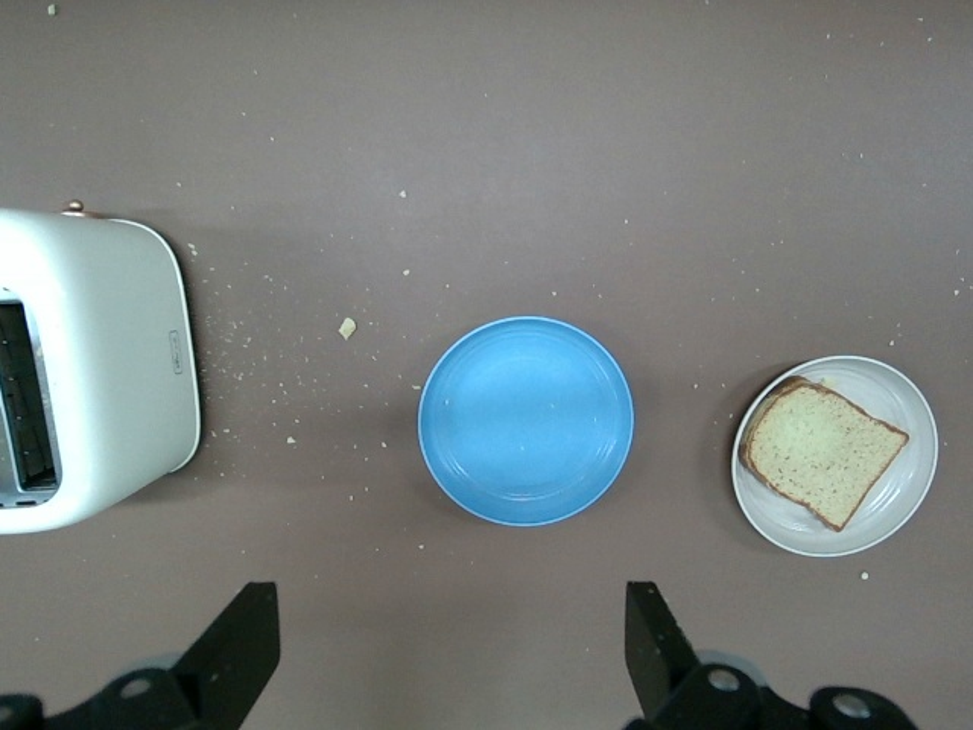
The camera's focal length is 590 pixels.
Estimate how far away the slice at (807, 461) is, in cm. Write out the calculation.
True span ≈ 10.7 cm
Opposite edges: (785, 495), (849, 401)
Apparent span = √((849 − 785)² + (495 − 401)²) = 114 px
Distance from the camera = focal length × true span ÷ apparent span = 590 × 10.7 ÷ 114 = 55.4 cm
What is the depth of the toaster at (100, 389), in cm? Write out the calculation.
True span ≈ 21.6 cm
Opposite edges: (100, 219), (100, 508)
Apparent span = 508 − 219 = 289 px
Distance from the camera = focal length × true span ÷ apparent span = 590 × 21.6 ÷ 289 = 44.1 cm
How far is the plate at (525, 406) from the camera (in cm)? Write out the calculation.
True span ≈ 19.9 cm
Opposite edges: (418, 421), (633, 421)
Apparent span = 633 − 418 = 215 px
Distance from the camera = focal length × true span ÷ apparent span = 590 × 19.9 ÷ 215 = 54.6 cm
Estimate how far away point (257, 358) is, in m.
0.549
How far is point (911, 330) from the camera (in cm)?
56.0
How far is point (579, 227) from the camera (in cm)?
53.8
